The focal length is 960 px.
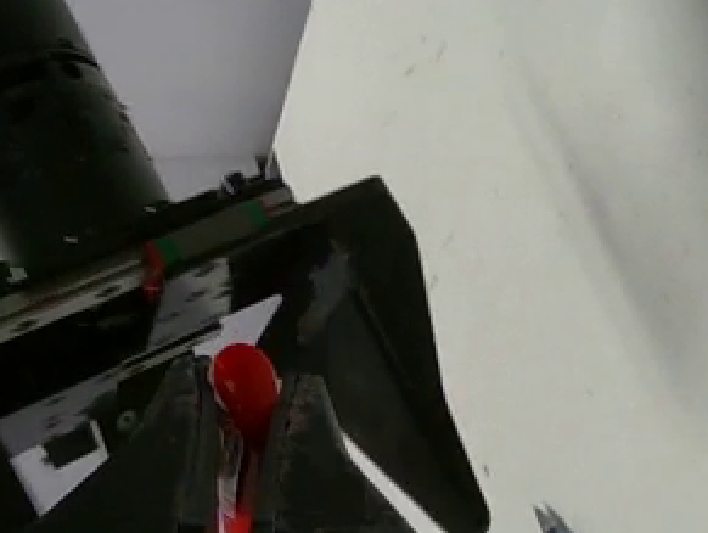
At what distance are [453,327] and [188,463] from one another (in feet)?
1.45

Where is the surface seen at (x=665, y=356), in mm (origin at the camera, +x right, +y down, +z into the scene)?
(118, 34, 371)

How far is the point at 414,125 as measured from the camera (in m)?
0.56

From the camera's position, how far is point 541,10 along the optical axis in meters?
0.43

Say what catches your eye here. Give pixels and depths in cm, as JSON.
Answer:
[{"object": "red cap", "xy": [242, 383], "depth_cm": 13.1}]

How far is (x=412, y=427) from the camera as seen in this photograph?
20.8 centimetres

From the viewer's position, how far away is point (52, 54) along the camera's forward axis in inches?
9.44

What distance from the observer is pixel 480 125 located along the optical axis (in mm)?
490

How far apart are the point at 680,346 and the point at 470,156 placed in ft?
0.58

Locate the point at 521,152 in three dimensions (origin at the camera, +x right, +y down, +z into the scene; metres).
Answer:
(0.078, -0.054, 0.456)

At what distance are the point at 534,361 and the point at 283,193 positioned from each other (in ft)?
0.88

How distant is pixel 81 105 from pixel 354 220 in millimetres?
76

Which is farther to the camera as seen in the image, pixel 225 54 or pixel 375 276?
pixel 225 54

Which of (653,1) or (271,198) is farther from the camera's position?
(653,1)

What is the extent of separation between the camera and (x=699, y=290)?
35.1 cm

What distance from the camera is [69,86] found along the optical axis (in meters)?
0.24

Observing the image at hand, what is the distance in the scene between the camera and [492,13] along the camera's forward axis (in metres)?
0.47

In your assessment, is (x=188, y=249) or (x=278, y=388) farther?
(x=188, y=249)
